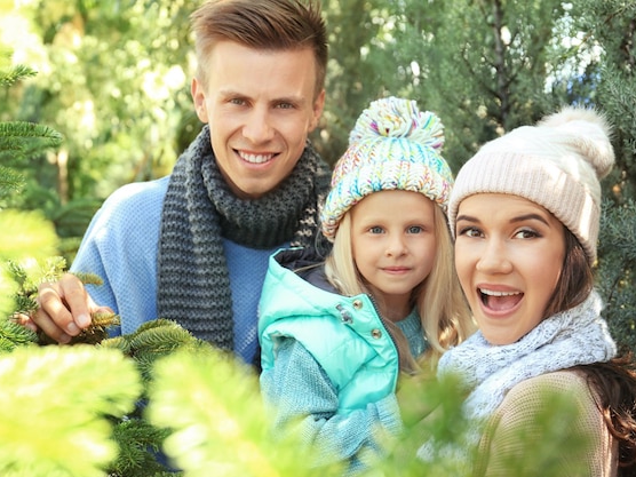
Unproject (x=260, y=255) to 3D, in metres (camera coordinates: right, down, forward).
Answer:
(-0.21, 0.06, 2.97)

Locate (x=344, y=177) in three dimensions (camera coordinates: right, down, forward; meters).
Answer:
(0.09, -0.19, 2.64)

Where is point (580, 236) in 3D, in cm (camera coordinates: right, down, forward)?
(63, -1, 197)

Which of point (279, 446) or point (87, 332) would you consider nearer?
point (279, 446)

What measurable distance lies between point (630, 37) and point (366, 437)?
1589 millimetres

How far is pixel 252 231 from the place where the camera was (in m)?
2.92

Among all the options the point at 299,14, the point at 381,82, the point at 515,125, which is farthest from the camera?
the point at 381,82

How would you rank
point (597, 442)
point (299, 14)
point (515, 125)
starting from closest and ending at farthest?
1. point (597, 442)
2. point (299, 14)
3. point (515, 125)

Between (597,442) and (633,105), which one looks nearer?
(597,442)

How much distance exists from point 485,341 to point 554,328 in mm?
244

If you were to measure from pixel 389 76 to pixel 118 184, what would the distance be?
451 cm

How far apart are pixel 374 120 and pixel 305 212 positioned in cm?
46

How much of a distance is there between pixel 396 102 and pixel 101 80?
4.72 meters

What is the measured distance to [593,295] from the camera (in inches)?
79.0

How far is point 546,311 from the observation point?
77.8 inches

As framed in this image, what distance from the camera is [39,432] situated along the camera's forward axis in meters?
0.53

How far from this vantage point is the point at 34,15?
645 cm

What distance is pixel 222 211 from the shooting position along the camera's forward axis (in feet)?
9.28

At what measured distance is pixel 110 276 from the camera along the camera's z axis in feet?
9.22

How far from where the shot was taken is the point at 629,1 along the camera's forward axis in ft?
7.73

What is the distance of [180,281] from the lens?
2.79m

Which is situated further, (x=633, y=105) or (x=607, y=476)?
(x=633, y=105)

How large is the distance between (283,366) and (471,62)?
1.75m
